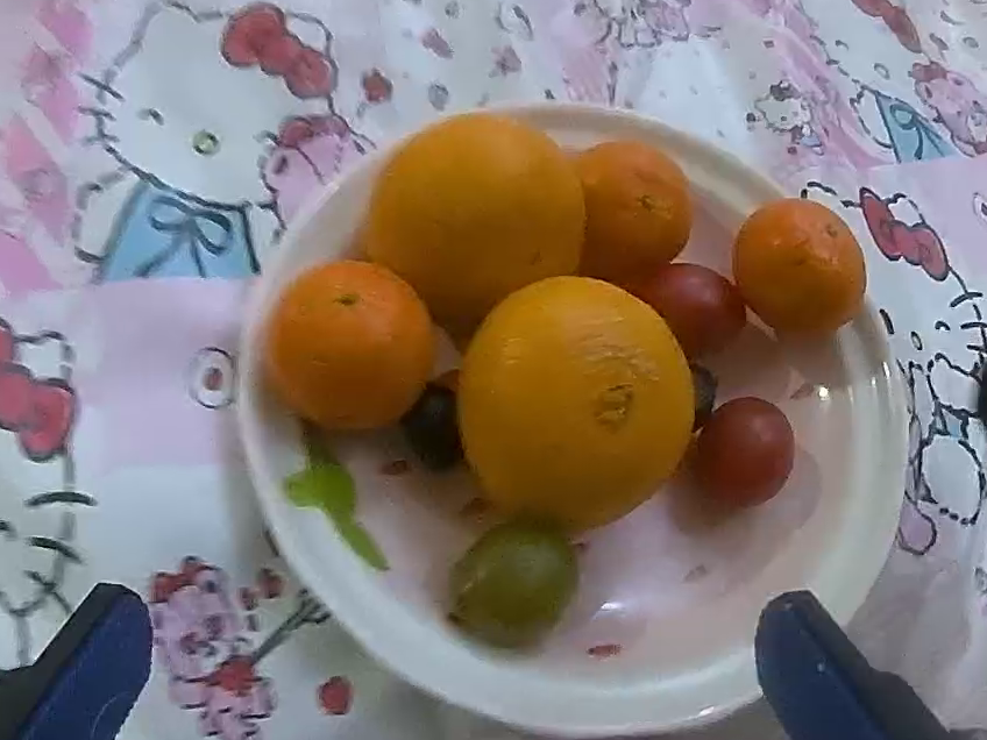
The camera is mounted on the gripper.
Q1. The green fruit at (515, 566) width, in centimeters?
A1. 3.5 centimeters

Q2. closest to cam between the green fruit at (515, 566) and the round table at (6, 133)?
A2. The green fruit

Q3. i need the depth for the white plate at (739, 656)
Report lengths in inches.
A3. 6.5 inches

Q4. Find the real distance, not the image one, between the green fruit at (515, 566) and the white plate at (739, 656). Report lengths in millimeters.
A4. 66 millimeters

